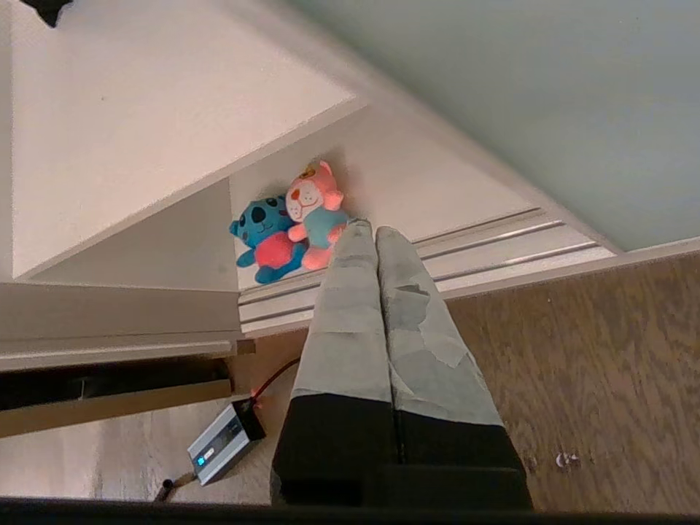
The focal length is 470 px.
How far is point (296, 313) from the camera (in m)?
0.98
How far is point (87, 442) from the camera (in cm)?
160.6
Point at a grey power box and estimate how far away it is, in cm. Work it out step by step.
Position in the image: (234, 432)
Edges: (210, 424), (241, 457)
Span in the image = √((241 - 210)² + (457 - 424)²) = 45 px
True span ≈ 11.1 cm
Distance = focal length × true span / span in the image = 470 × 11.1 / 45 = 115.9 cm
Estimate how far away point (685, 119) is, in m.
0.23
